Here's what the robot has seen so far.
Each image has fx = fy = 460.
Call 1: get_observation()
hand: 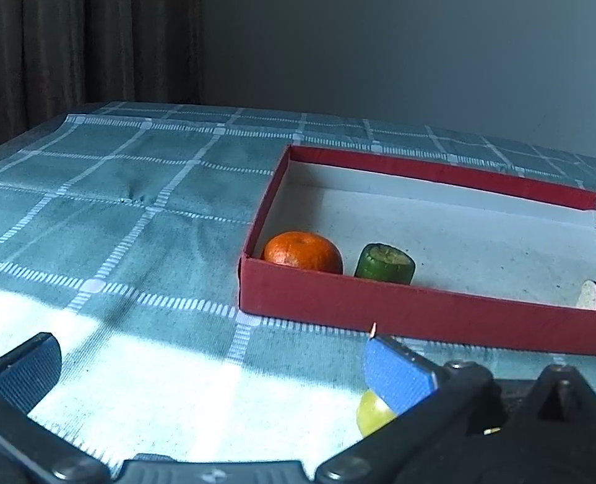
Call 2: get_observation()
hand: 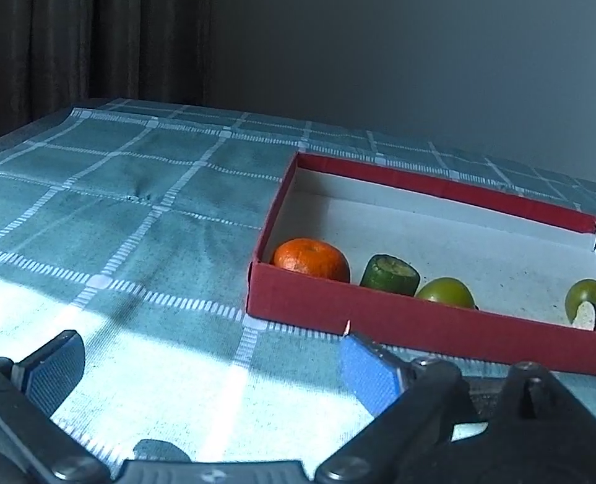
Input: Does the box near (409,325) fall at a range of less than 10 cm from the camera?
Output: nope
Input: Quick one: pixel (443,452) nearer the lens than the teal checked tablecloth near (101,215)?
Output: yep
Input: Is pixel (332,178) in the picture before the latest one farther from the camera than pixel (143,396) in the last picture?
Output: yep
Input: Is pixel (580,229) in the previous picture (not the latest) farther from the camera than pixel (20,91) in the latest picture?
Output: nope
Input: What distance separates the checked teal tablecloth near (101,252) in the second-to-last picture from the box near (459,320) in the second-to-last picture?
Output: 21.3 cm
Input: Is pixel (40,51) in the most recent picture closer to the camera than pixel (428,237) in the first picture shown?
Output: nope
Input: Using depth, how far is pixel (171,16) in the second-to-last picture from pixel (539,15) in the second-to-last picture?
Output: 96.9 cm
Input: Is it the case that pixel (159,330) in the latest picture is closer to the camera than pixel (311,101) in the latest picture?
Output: yep
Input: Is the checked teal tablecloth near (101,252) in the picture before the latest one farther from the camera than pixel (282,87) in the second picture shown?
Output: nope
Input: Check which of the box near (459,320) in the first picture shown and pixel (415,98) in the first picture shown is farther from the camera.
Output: pixel (415,98) in the first picture shown
